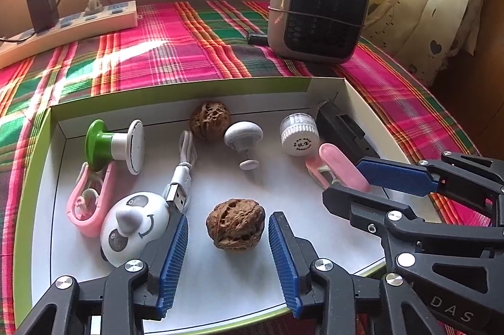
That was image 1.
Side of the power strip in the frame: left.
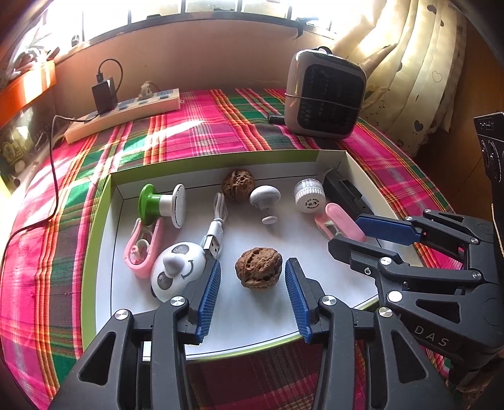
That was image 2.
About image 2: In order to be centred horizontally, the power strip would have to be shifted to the right.
